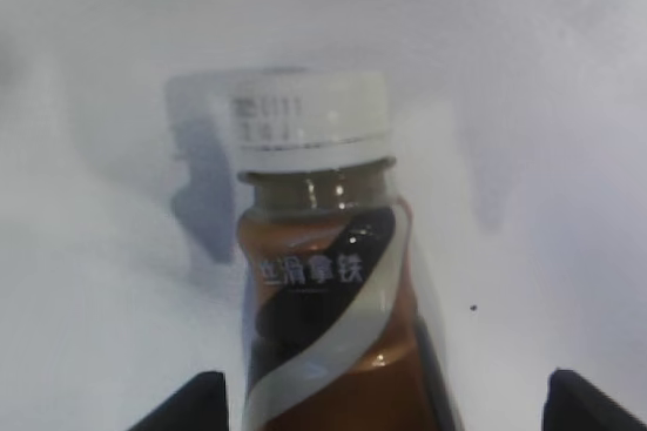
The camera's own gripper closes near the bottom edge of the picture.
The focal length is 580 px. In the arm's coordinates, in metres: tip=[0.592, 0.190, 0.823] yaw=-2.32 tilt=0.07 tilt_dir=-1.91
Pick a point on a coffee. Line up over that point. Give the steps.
Coffee: at (342, 386)
Spot straight below the gripper: (387, 412)
Gap right in the image ≈ -0.009 m
Gap up in the image ≈ 0.007 m
Image right, in the arm's axes = (cos(yaw), sin(yaw)) = (cos(-2.32), sin(-2.32)) = (-0.681, -0.732)
Image up, in the arm's axes = (-sin(yaw), cos(yaw)) = (0.732, -0.681)
Move = gap right × image right + gap up × image up = -0.009 × (-0.681, -0.732) + 0.007 × (0.732, -0.681) = (0.011, 0.002) m
Goal = tip + move = (0.592, 0.190) + (0.011, 0.002) = (0.603, 0.192) m
Distance to move = √(0.011² + 0.002²) = 0.011 m
Lined up already (within 0.02 m)? 0.011 < 0.02, so yes
